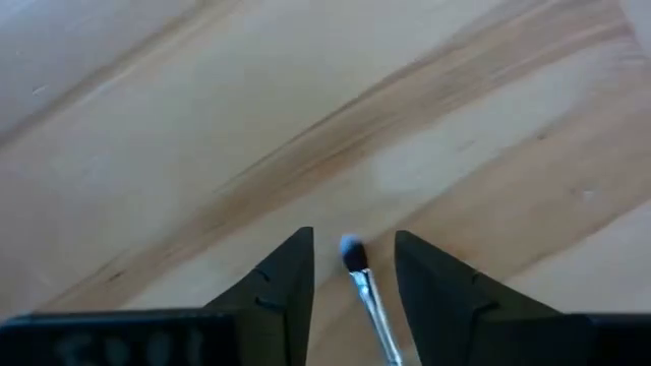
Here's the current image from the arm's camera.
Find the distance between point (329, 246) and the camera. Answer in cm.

Roughly 12.3 centimetres.

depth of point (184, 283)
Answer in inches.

Roughly 4.9 inches.

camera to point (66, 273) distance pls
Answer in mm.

Roughly 123 millimetres.

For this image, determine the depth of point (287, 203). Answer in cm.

Roughly 12.2 centimetres.

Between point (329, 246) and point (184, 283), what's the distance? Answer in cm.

Roughly 5.6 centimetres.

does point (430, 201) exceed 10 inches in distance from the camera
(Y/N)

N.

